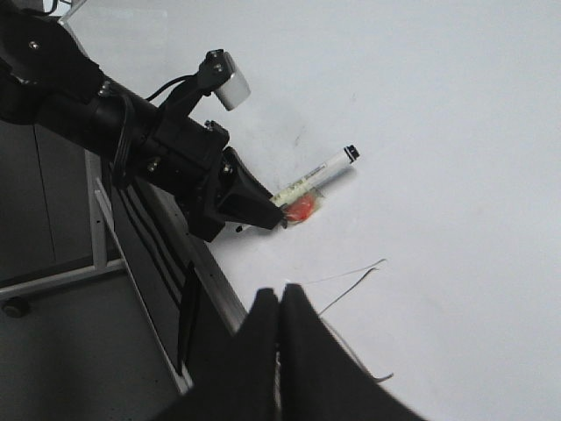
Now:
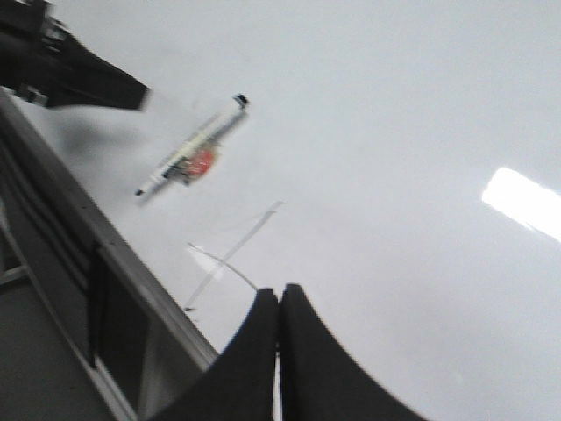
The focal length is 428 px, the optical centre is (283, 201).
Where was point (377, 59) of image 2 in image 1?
[504, 116]
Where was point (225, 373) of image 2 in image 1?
on the gripper
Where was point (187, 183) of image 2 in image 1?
[286, 227]
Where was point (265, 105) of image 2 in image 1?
[373, 154]
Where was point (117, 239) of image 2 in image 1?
[216, 272]
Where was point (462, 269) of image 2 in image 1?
out of view
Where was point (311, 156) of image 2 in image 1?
[420, 215]
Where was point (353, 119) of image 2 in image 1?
[471, 181]
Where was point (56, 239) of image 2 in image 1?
[158, 252]
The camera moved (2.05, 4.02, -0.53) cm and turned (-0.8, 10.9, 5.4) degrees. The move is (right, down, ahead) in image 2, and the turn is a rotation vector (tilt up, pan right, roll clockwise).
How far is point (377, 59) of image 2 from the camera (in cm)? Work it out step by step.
In image 1: (504, 116)
Lens distortion: small
Without the rotation = (504, 116) rotated by (0.8, -10.9, -5.4) degrees = (401, 101)
Shift in y = 101 - 59 = 42 px
Pixels from centre = 101 - 201 = -100 px
Depth = (focal length * move down - pixels from centre * move ahead) / shift = (428 * 4.02 - (-100) * (-0.53)) / 42 = (1720.56 - 53) / 42 = 1667.56 / 42 = 39.7 cm
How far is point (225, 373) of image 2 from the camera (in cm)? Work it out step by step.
In image 1: it moves with the camera, so can't triangulate
Depth by eye ~ 7.3 cm
